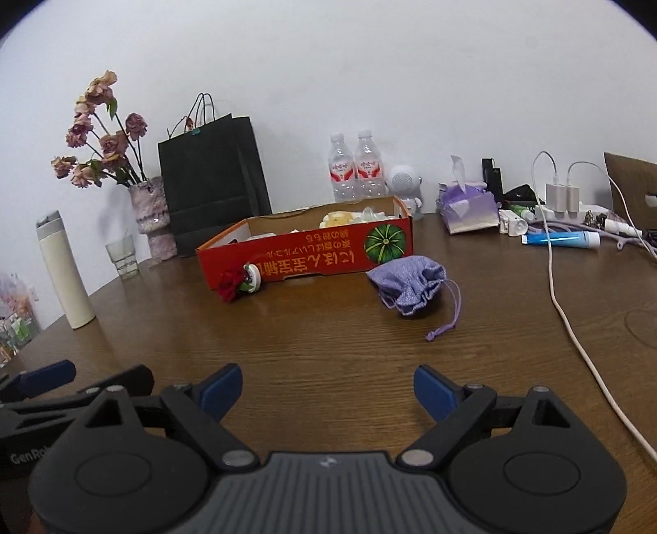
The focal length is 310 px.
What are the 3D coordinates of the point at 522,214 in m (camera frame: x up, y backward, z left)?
(0.159, -0.494, -0.377)

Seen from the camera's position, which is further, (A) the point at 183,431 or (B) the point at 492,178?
(B) the point at 492,178

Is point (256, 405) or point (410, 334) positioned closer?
point (256, 405)

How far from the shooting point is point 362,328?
299mm

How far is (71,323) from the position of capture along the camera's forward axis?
437 millimetres

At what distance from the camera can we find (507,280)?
13.15 inches

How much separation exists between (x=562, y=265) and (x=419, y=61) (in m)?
0.59

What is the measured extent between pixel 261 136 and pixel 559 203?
2.398 ft

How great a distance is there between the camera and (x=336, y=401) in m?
0.21

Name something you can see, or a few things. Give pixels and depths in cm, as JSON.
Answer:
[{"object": "purple drawstring pouch", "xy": [411, 283], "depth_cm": 28.8}, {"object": "red cardboard box", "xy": [312, 256], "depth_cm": 42.8}, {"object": "blue tube", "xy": [560, 238], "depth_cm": 39.5}]

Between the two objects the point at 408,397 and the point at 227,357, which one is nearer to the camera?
the point at 408,397

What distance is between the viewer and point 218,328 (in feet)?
1.15

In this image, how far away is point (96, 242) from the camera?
3.068 feet

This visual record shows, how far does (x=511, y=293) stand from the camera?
1.002 ft

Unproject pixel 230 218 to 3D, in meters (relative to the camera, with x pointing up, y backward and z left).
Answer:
(0.187, -0.693, 0.237)

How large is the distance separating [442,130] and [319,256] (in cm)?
50.2

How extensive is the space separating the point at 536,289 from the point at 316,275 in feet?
0.99

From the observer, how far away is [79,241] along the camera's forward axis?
3.107 feet
